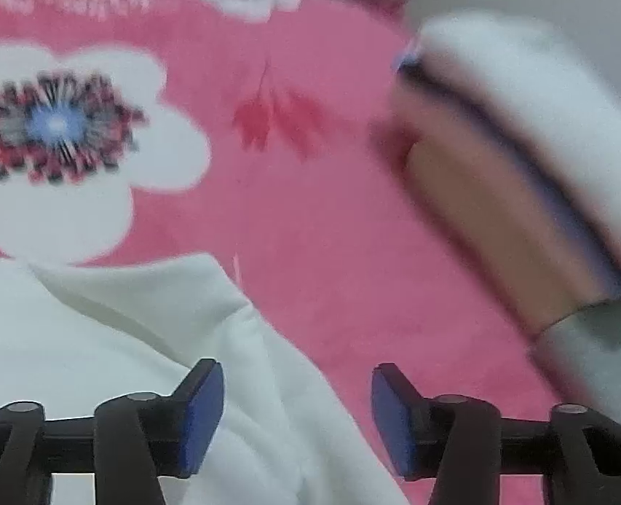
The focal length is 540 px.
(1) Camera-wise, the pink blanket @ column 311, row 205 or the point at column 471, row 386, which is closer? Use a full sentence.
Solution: The pink blanket @ column 311, row 205 and the point at column 471, row 386 differ in depth, and the closer of them is the point at column 471, row 386.
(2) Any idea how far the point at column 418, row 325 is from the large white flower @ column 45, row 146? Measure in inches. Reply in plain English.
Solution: Straight-line distance, the point at column 418, row 325 to the large white flower @ column 45, row 146: 11.0 inches.
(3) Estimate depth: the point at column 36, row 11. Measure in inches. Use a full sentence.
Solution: The distance from the camera to the point at column 36, row 11 comes out to 16.7 inches.
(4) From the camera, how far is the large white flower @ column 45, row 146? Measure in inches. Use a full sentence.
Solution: Looking through the camera, the large white flower @ column 45, row 146 is about 13.0 inches away.
